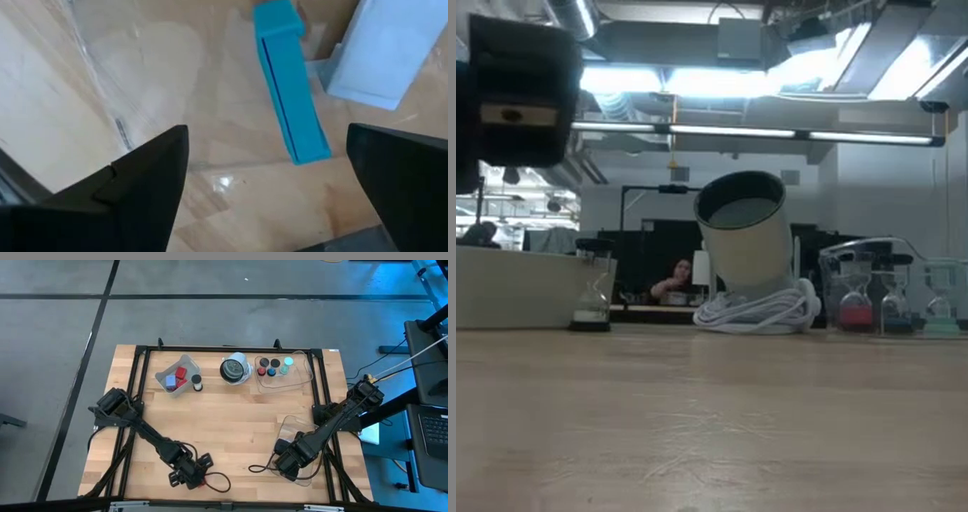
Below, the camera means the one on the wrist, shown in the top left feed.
* **the teal block at [288, 82] distance from fingertips:** 21 millimeters
* **sideways and up-down fingertip shift to the pale-blue block at [395, 28]:** right: 49 millimeters, up: 33 millimeters
* **tool tip to the pale-blue block at [395, 28] along axis:** 29 millimeters
